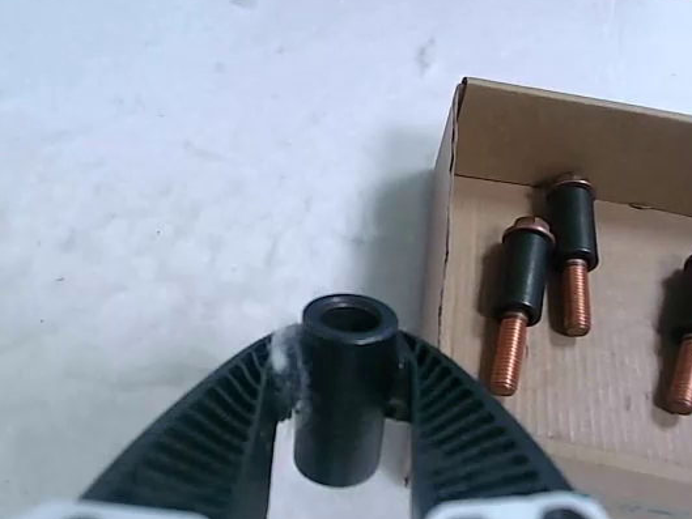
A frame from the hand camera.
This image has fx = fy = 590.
**Question:** Estimate depth: the cardboard box at (x=590, y=136). (in inches) Just the number.
**Answer:** 9.3

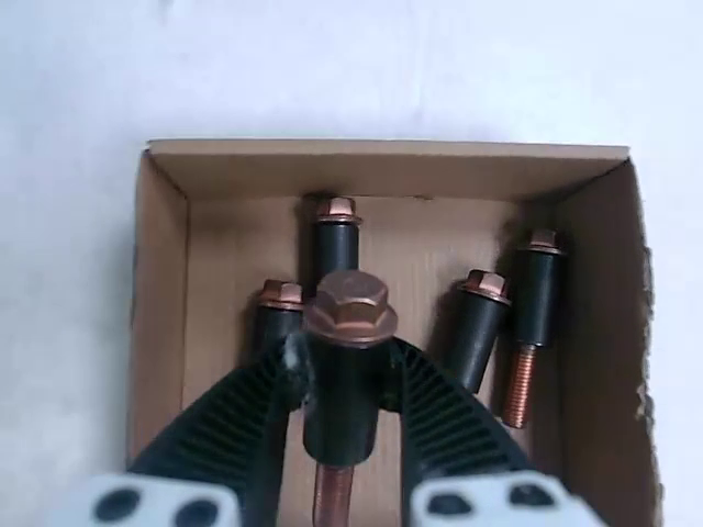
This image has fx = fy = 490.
**Question:** Estimate depth: the box at (x=385, y=169). (in inches) Just the number.
**Answer:** 6.4

